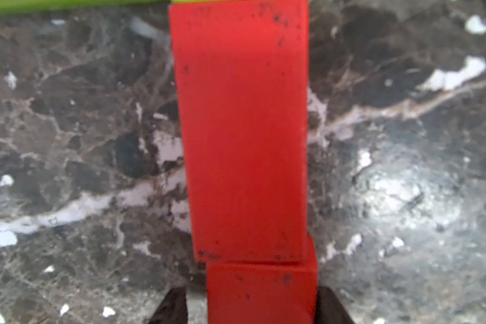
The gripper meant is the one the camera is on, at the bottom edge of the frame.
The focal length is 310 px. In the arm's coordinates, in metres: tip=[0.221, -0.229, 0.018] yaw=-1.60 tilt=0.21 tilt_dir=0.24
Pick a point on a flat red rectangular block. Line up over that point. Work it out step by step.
Flat red rectangular block: at (242, 126)
Spot straight below the gripper: (247, 303)
Error right in the picture ≈ -0.001 m
Error up in the picture ≈ 0.055 m
Picture right, in the arm's axes = (cos(yaw), sin(yaw)) = (cos(-1.60), sin(-1.60)) = (-0.029, -1.000)
Picture up, in the arm's axes = (-sin(yaw), cos(yaw)) = (1.000, -0.029)
Move = error right × picture right + error up × picture up = -0.001 × (-0.029, -1.000) + 0.055 × (1.000, -0.029) = (0.055, -0.001) m
Goal = tip + move = (0.221, -0.229) + (0.055, -0.001) = (0.276, -0.230) m
Length of the move = √(0.055² + (-0.001)²) = 0.055 m
Lined up already (within 0.02 m)? 0.055 ≥ 0.02, so no
